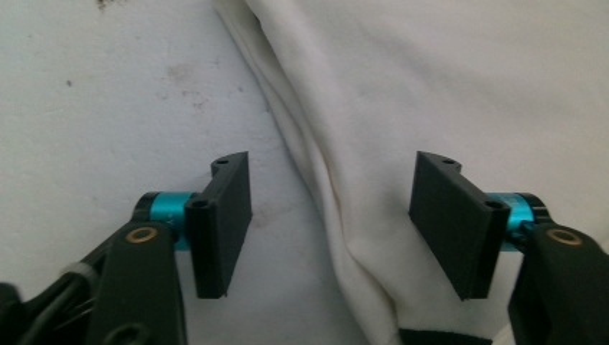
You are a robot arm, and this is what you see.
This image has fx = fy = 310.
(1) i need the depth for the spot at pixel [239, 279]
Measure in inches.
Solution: 3.9 in.
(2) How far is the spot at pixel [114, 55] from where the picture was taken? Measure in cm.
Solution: 12.5 cm.
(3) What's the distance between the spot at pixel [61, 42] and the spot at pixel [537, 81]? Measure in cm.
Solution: 21.1 cm.
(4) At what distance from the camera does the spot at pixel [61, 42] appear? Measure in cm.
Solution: 12.4 cm.
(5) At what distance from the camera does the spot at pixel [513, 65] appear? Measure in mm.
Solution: 150 mm.
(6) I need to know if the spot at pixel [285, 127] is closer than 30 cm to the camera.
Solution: Yes.
